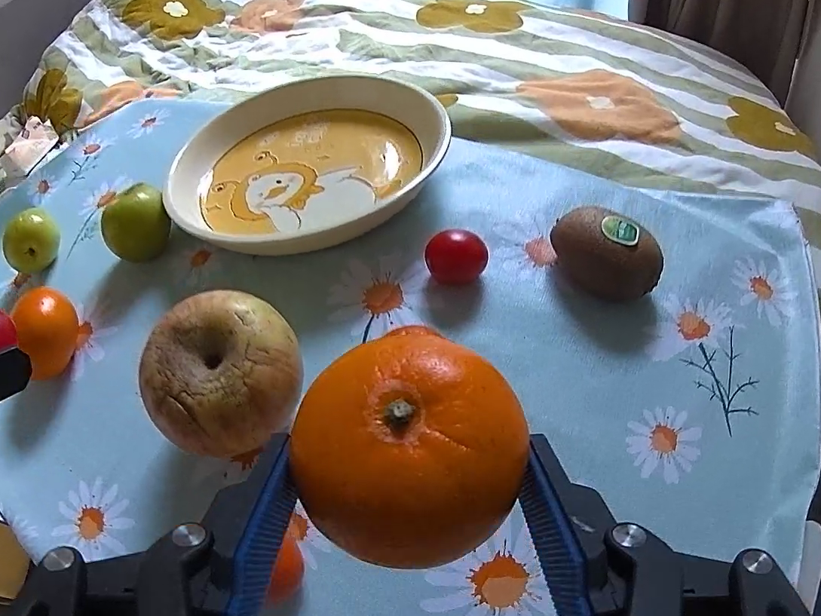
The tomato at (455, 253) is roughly 3.3 cm across.
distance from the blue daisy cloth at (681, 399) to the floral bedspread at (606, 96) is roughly 68.1 cm
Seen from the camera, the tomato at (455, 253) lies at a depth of 23.6 cm.
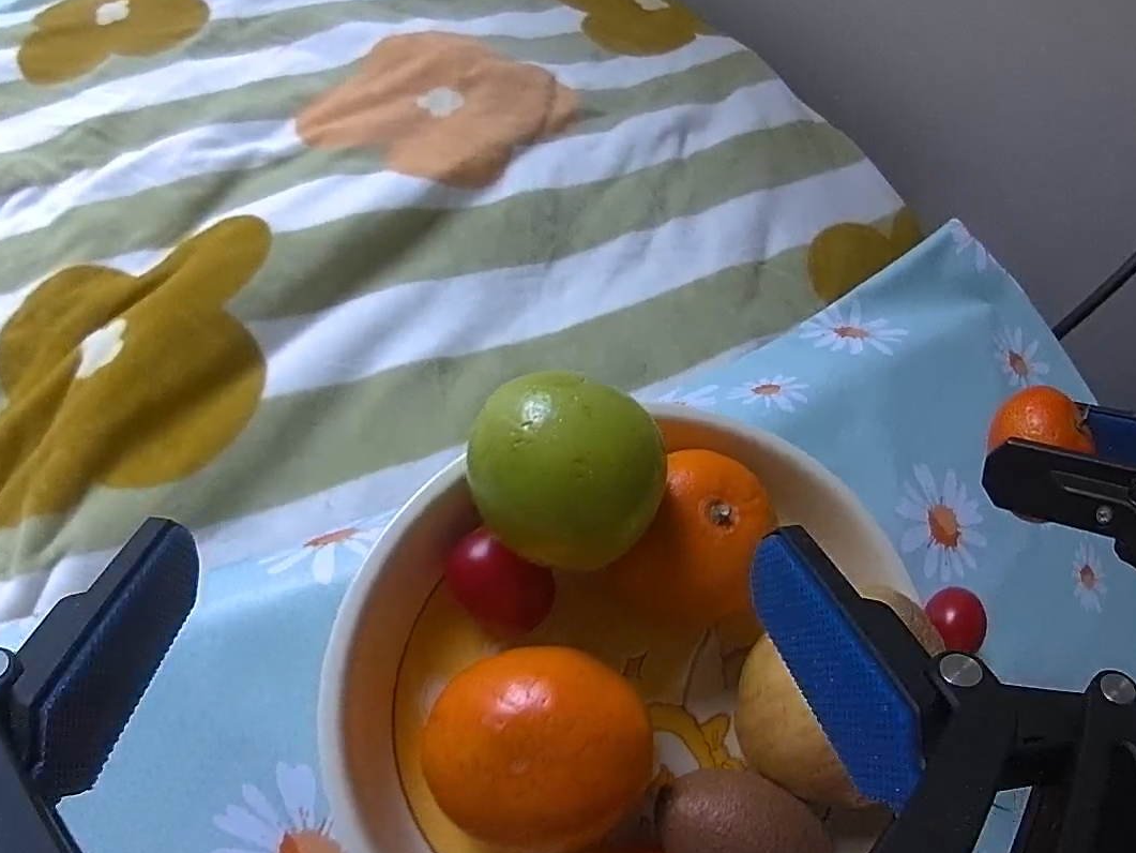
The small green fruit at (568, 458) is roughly 5.4 cm across.
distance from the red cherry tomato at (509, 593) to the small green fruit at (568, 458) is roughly 5.3 cm
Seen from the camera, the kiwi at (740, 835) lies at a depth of 12.5 cm.
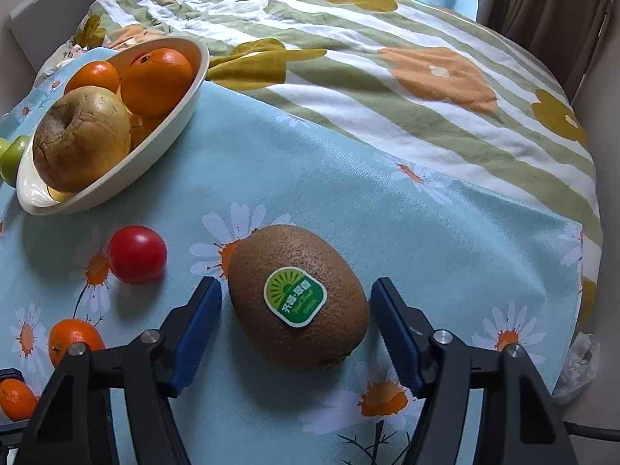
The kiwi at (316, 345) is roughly 4.7 cm across.
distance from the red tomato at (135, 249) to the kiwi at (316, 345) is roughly 9.3 cm
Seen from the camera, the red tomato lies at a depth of 11.4 cm.
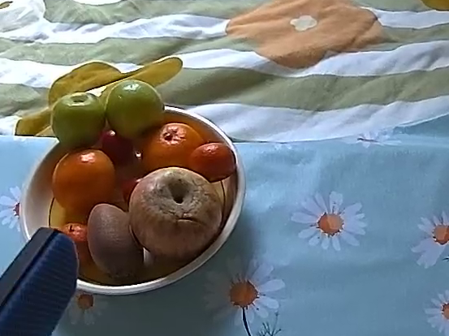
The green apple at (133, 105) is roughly 5.2 cm across.
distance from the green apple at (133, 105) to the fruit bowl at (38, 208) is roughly 12.9 cm
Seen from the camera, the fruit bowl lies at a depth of 40.2 cm.
